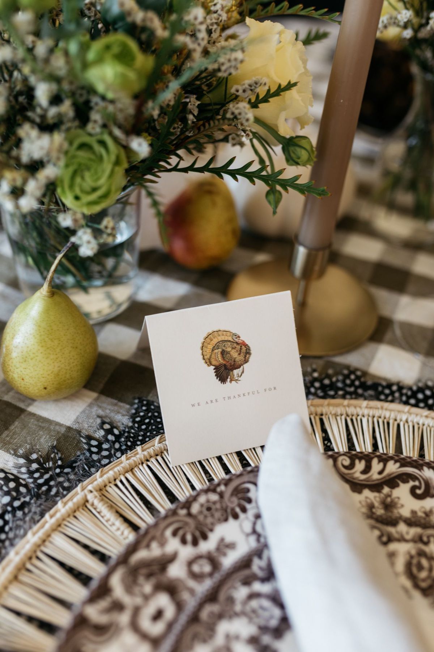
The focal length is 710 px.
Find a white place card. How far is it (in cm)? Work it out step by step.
Pixel: (226, 373)
Edge pixels: (171, 462), (280, 293)
Size in pixels = sqrt((280 - 171)**2 + (462 - 293)**2) = 201 px
Actual size ~ 12.1 cm
Depth = focal length * actual size / size in pixels = 710 * 12.1 / 201 = 42.7 cm
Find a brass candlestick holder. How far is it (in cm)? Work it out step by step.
Pixel: (314, 300)
Edge pixels: (253, 266), (371, 332)
Size in pixels = sqrt((371 - 253)**2 + (332 - 266)**2) = 135 px
Actual size ~ 10.8 cm
Depth = focal length * actual size / size in pixels = 710 * 10.8 / 135 = 56.8 cm
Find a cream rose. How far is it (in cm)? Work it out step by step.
Pixel: (278, 69)
Edge pixels: (261, 22), (293, 134)
Size in pixels = sqrt((293 - 261)**2 + (134 - 22)**2) = 116 px
Actual size ~ 6.6 cm
Depth = focal length * actual size / size in pixels = 710 * 6.6 / 116 = 40.4 cm
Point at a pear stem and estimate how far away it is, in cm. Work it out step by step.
Pixel: (52, 271)
Edge pixels: (43, 295), (69, 240)
Size in pixels = sqrt((69 - 43)**2 + (295 - 240)**2) = 61 px
Actual size ~ 3.7 cm
Depth = focal length * actual size / size in pixels = 710 * 3.7 / 61 = 43.1 cm
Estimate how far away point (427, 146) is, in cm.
64.3
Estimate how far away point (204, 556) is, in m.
0.352
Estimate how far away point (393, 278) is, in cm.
63.5
